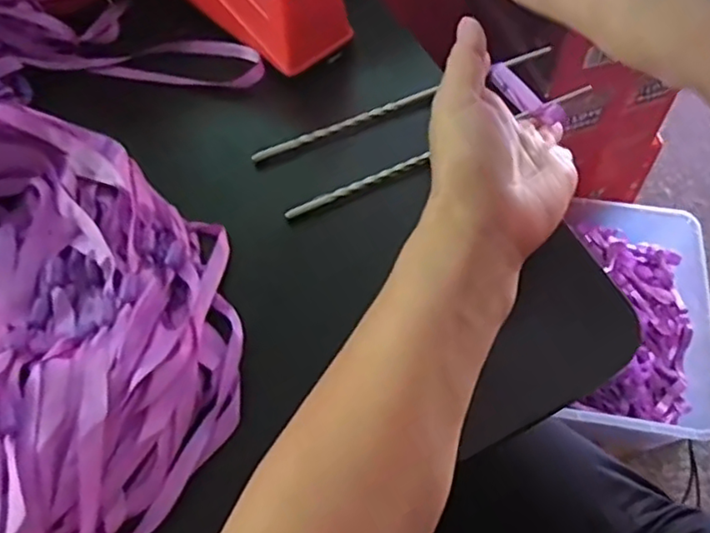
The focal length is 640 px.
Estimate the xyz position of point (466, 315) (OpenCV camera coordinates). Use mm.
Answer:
(51, 22, 289)

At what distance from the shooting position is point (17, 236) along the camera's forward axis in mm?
371

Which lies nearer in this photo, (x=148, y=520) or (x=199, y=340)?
(x=148, y=520)

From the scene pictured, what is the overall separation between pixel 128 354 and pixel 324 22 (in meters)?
0.254

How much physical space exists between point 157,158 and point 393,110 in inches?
9.97

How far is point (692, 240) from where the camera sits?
0.804 meters

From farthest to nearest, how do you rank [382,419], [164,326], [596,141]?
[596,141] → [164,326] → [382,419]

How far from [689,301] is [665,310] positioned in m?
0.037

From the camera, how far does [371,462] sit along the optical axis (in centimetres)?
25.9

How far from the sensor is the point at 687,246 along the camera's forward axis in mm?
808

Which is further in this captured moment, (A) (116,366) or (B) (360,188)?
(B) (360,188)

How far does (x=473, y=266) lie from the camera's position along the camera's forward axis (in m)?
0.290

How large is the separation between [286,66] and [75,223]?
17.3cm

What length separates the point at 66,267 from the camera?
35.4cm

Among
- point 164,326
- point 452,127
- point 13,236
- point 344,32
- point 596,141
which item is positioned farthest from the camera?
point 596,141

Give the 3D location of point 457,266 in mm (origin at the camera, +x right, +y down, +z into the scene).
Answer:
(47, 0, 286)

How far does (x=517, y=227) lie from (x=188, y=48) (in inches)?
11.59

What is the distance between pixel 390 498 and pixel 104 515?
12.9 cm

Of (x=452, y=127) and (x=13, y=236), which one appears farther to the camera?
(x=13, y=236)

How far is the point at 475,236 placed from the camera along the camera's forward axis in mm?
289

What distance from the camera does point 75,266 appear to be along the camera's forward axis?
0.357 m

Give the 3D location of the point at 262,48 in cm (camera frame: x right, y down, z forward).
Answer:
(-6.3, -15.1, 44.6)

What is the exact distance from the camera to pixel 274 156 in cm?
41.8
